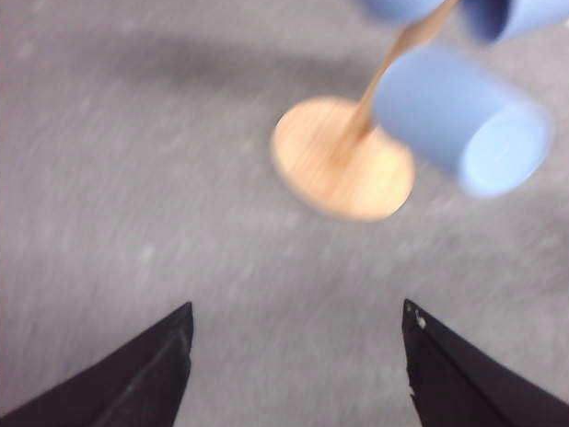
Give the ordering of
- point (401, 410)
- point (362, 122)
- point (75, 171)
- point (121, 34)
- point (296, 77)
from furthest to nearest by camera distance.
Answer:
1. point (296, 77)
2. point (121, 34)
3. point (362, 122)
4. point (75, 171)
5. point (401, 410)

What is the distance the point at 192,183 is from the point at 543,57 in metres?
0.693

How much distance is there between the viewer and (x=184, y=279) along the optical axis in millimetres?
316

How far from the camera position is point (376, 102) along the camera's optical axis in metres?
0.318

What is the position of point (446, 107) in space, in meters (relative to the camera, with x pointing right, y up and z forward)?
(0.101, 0.066, 0.259)

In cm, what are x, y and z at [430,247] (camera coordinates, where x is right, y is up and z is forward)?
(14.3, -3.3, 40.7)

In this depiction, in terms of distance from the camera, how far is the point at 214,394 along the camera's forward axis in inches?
10.99

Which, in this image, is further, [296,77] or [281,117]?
[296,77]

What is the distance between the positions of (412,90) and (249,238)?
171 mm

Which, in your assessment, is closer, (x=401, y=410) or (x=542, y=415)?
(x=542, y=415)

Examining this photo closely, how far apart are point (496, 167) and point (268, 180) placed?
201 mm

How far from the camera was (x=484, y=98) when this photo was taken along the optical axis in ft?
0.801

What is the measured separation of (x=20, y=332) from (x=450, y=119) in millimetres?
297

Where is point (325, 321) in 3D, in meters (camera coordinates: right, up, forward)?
(0.033, -0.086, 0.330)

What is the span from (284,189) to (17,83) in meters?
0.245

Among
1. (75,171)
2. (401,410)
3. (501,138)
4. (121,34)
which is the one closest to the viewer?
(501,138)

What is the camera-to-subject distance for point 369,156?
1.414ft

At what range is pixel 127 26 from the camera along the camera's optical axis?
1.469 feet

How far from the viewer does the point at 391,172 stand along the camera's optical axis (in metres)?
0.431

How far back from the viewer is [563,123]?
2.026 ft

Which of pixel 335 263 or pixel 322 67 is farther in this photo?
pixel 322 67

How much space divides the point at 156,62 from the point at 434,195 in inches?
12.63

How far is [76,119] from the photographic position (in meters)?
0.366
